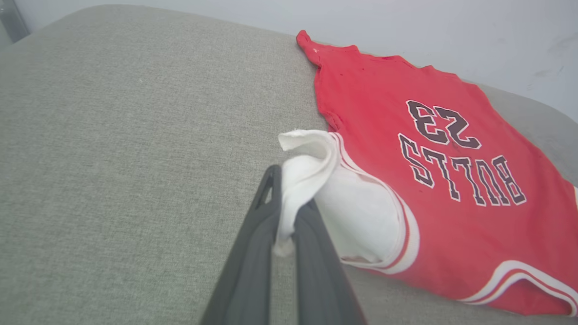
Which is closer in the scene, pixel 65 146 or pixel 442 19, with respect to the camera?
pixel 65 146

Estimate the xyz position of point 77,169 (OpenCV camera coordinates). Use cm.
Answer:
(-16.5, 0.5, 18.2)

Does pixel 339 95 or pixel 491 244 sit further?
pixel 339 95

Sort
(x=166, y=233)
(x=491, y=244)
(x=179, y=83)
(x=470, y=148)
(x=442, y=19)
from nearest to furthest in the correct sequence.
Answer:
(x=166, y=233) < (x=491, y=244) < (x=179, y=83) < (x=470, y=148) < (x=442, y=19)

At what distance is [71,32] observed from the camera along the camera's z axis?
305 millimetres

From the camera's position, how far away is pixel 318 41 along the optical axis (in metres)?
0.611

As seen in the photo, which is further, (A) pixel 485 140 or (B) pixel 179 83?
(A) pixel 485 140

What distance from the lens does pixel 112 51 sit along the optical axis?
0.927 ft

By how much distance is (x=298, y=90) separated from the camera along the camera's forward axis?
0.296m

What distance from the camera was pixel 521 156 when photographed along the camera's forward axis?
0.303m

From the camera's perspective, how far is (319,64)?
1.089 feet

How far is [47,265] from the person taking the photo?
0.146 m

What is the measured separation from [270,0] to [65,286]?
0.618m

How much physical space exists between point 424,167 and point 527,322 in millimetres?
156

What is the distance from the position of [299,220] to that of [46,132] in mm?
246

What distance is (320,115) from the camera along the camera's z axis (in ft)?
0.892

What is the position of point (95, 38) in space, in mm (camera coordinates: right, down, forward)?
(-254, -163, 299)

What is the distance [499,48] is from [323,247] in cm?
85.5

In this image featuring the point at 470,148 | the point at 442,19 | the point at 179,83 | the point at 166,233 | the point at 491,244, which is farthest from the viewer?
the point at 442,19

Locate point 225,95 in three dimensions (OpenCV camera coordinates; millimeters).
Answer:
(-71, -75, 263)

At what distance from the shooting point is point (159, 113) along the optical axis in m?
0.228

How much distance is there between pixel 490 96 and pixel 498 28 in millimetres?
293

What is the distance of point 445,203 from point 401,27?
540 millimetres
